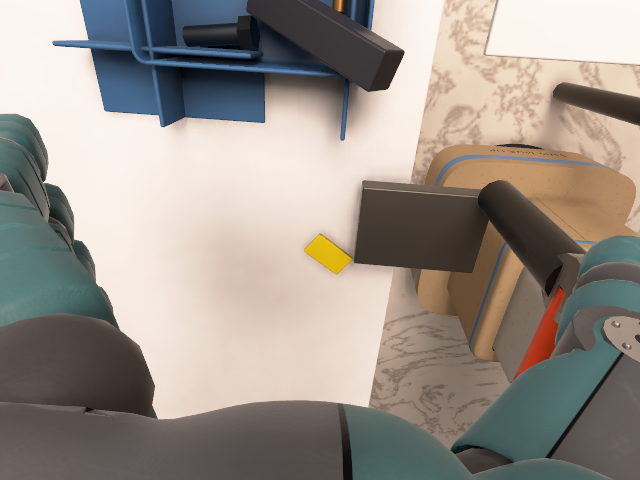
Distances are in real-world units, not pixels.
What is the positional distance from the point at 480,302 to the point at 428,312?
0.580m

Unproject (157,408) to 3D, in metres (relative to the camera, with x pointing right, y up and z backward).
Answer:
(-0.263, -0.273, -0.588)

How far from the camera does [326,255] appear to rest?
0.416 metres

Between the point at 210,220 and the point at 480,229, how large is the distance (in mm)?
291

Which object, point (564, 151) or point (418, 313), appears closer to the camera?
point (564, 151)

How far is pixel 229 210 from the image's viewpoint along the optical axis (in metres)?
0.404

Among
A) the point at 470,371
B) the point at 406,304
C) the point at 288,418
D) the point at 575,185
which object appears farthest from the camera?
the point at 470,371

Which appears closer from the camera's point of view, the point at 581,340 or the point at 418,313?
the point at 581,340

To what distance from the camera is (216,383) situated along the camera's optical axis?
547mm

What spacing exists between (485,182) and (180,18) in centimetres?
84.1

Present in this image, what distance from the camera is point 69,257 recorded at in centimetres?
6.2

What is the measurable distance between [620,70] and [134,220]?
1238 millimetres

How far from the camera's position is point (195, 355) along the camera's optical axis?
0.521m

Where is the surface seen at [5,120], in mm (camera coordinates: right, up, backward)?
(-110, 42, -126)

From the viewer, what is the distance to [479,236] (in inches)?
14.69

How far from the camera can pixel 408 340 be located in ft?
4.899

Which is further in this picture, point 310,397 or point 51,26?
point 310,397

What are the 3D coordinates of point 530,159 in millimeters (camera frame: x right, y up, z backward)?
(556, 213, -958)

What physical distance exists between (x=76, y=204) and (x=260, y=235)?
213 millimetres

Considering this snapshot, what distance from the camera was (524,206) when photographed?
29.0 cm

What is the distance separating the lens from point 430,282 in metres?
1.108

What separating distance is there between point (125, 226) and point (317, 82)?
0.274 metres

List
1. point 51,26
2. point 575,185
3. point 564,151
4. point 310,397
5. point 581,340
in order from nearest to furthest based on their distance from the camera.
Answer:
point 581,340, point 51,26, point 310,397, point 575,185, point 564,151
